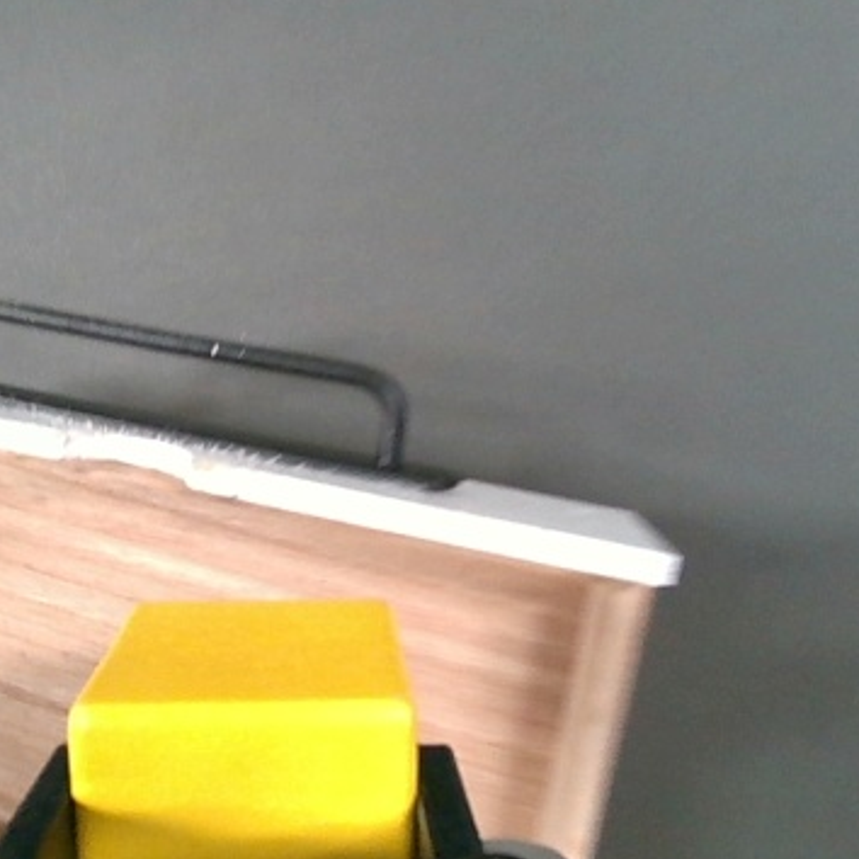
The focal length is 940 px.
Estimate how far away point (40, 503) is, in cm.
35.0
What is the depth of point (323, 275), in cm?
43.4
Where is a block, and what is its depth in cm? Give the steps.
Pixel: (243, 731)
Opposite edges: (76, 803), (413, 803)
Size in pixels = 413 - 76 = 337 px
Actual size ≈ 4.7 cm
Distance from the camera = focal length · actual size / size in pixels = 940 · 4.7 / 337 = 13.1 cm
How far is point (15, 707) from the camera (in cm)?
36.1
